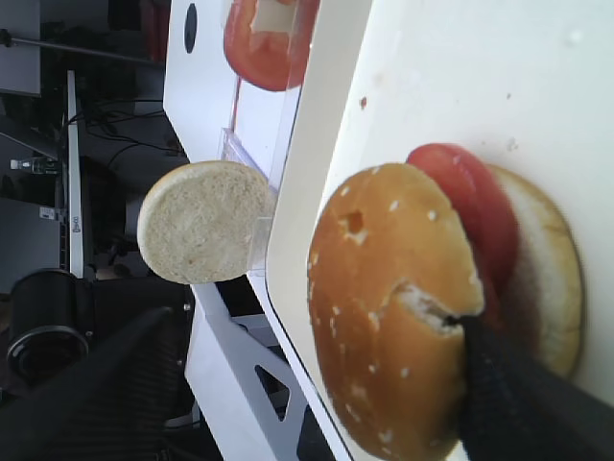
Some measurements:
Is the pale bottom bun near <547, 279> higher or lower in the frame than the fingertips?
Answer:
higher
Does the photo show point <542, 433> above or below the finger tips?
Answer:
below
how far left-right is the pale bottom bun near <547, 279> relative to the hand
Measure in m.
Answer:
right: 0.067 metres
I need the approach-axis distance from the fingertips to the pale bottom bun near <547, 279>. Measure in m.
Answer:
0.018 metres
